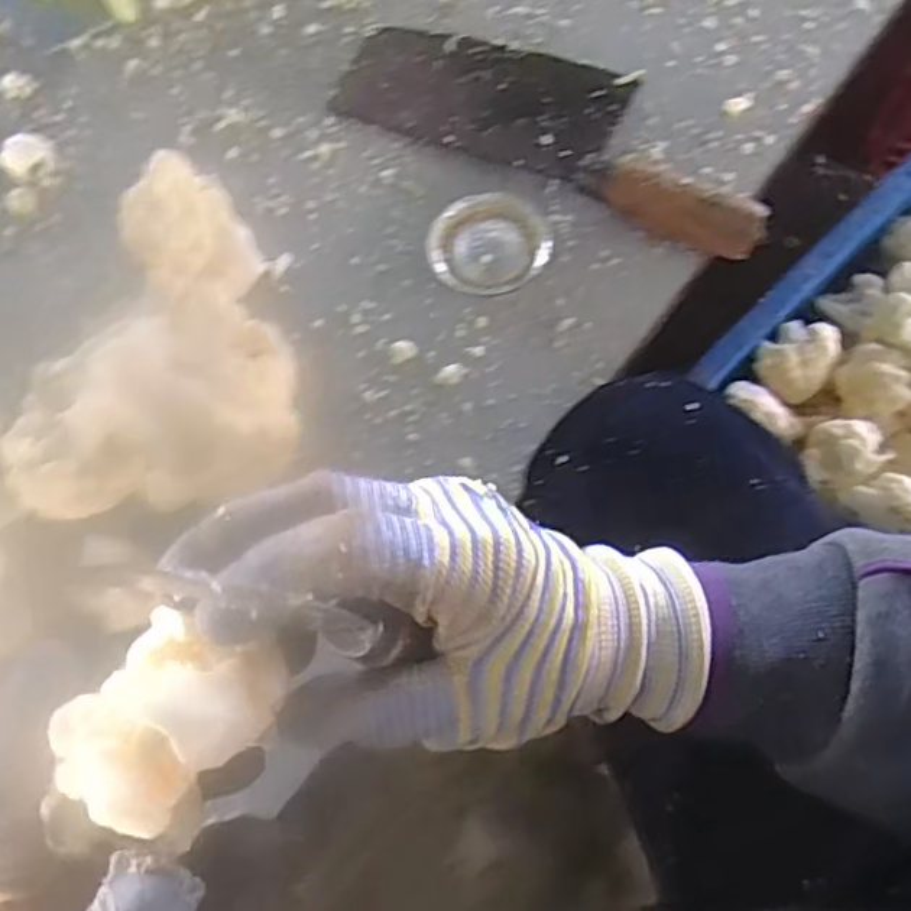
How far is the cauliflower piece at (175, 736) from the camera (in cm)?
21.3
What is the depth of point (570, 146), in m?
0.454
